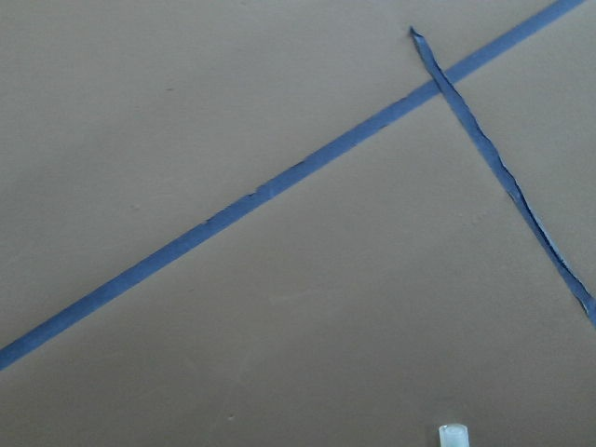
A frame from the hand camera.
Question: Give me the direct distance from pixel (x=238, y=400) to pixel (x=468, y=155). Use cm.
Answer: 20.0 centimeters

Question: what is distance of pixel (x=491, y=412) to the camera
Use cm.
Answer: 25.6 centimeters

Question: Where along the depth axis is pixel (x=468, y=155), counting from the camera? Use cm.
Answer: 26.7 centimeters

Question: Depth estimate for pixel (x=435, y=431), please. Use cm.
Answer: 25.3 centimeters

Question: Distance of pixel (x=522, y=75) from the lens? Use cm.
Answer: 27.2 centimeters

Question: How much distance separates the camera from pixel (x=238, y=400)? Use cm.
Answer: 24.7 centimeters

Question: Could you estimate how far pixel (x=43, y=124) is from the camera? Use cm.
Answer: 25.2 centimeters

